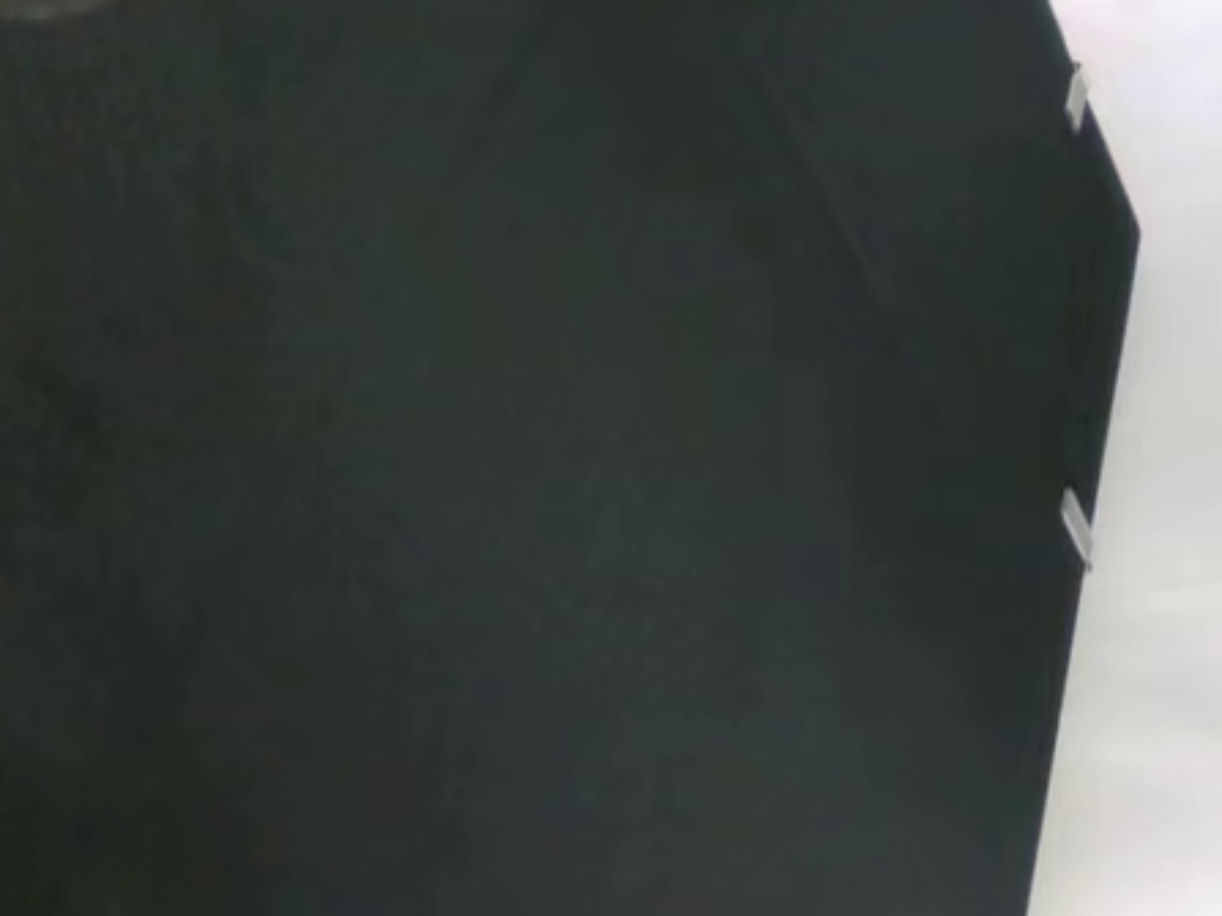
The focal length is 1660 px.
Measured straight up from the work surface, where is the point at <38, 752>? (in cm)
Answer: 0.0
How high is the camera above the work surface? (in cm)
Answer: 30.1
